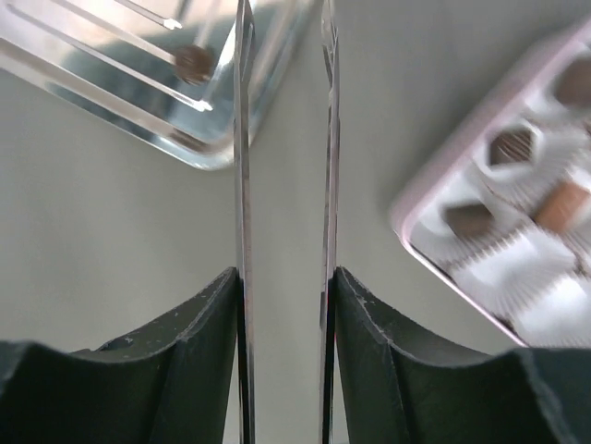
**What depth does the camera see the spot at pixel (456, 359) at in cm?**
6.1 cm

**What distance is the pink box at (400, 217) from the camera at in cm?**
25.9 cm

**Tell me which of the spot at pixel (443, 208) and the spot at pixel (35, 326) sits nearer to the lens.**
the spot at pixel (443, 208)

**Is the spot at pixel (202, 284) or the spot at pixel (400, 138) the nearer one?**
the spot at pixel (400, 138)

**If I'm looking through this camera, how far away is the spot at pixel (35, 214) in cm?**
32.0 cm

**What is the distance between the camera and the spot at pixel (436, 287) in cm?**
30.1 cm

